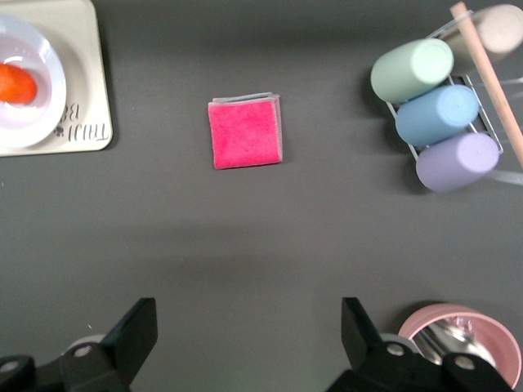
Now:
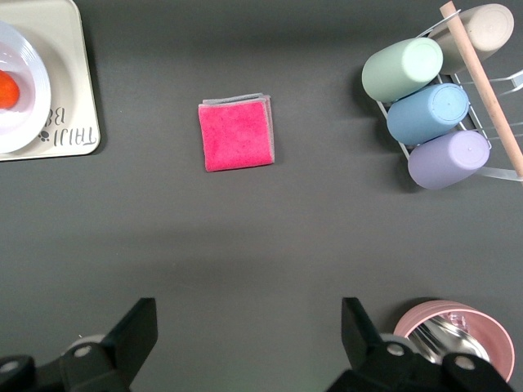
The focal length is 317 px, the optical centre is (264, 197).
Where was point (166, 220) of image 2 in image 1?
[174, 216]
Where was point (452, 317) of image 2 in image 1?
[458, 321]
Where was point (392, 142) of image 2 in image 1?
[401, 143]
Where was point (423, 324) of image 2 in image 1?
[428, 327]
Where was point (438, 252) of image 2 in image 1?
[445, 255]
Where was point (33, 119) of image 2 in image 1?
[49, 115]
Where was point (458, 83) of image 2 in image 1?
[470, 85]
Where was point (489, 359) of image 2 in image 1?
[496, 365]
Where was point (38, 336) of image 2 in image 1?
[49, 326]
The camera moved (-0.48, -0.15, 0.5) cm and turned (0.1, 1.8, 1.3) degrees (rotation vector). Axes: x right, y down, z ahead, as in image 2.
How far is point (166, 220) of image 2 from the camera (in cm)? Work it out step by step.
Match in image 1: (174, 216)
Lens distortion: small
Without the rotation = (174, 216) rotated by (-0.1, -1.8, -1.3) degrees = (164, 219)
Shift in x = 164 - 166 = -2 px, too small to triangulate
Estimated depth ≈ 59.0 cm
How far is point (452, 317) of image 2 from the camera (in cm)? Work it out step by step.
Match in image 1: (458, 321)
Lens distortion: small
Without the rotation = (458, 321) rotated by (-0.1, -1.8, -1.3) degrees = (447, 315)
Shift in x = 447 - 452 = -5 px, too small to triangulate
Estimated depth ≈ 55.1 cm
